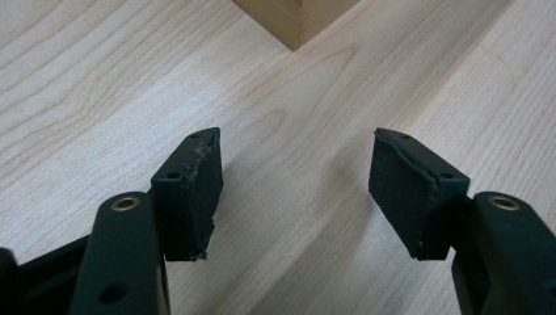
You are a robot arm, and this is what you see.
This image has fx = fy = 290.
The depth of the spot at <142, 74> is 4.7 inches.
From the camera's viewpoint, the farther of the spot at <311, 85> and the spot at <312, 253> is the spot at <311, 85>.
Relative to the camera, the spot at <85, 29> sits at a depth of 4.9 inches.
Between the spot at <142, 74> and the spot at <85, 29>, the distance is 1.4 inches.
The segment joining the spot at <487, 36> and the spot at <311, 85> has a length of 3.9 inches.
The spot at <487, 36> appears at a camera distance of 5.7 inches.
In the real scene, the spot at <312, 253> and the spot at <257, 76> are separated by 3.0 inches, point to point.
